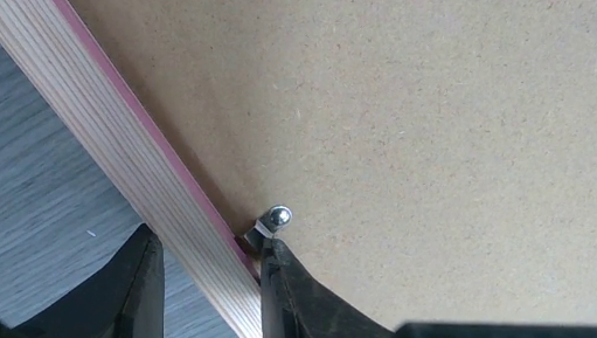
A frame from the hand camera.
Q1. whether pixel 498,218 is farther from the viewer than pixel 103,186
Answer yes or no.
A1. Yes.

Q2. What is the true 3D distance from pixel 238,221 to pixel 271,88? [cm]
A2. Around 4.5 centimeters.

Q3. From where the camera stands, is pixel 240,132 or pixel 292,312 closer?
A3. Pixel 292,312.

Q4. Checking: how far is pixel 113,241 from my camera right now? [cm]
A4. Around 15.1 centimeters.

